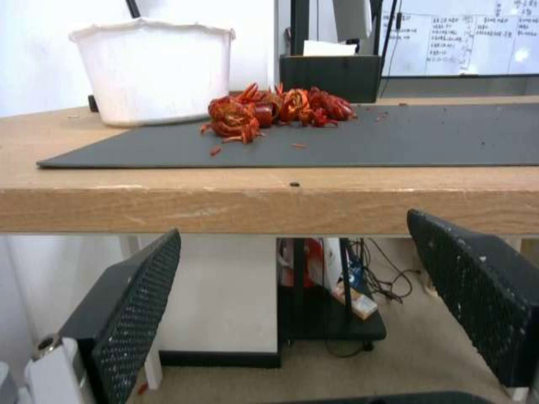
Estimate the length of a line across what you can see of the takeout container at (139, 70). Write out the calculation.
True size ≈ 19.0 cm
Opposite edges: (87, 75), (229, 64)
Apparent size = √((229 - 87)² + (75 - 64)²) = 142 px
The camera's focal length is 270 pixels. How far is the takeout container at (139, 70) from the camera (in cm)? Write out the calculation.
Distance from the camera = focal length × true size / apparent size = 270 × 19.0 / 142 = 36.1 cm
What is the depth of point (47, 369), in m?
0.060
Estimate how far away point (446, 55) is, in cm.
234.8
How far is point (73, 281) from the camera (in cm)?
101.0
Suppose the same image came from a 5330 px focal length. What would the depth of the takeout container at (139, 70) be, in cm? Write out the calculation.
Distance from the camera = focal length × true size / apparent size = 5330 × 19.0 / 142 = 713.2 cm
